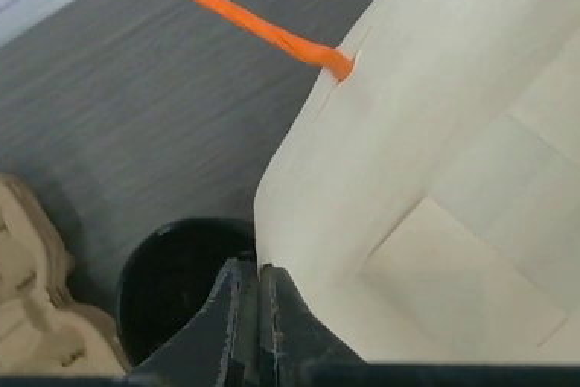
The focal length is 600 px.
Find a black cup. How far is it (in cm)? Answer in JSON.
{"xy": [169, 276], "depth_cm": 33.5}
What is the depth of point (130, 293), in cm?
30.4
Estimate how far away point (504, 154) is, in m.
0.338
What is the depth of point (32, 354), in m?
0.386
